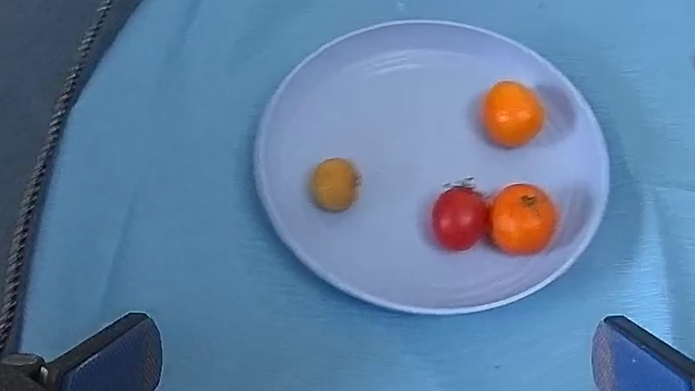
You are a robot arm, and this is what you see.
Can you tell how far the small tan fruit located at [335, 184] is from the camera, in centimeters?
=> 35.2cm from the camera.
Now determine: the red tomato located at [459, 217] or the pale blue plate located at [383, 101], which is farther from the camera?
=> The pale blue plate is the more distant one.
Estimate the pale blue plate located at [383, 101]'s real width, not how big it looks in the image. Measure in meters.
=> About 0.198m.
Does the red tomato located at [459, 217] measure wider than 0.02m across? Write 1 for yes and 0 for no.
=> 1
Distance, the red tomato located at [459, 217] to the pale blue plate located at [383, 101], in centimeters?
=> Roughly 9.8cm in a straight line.
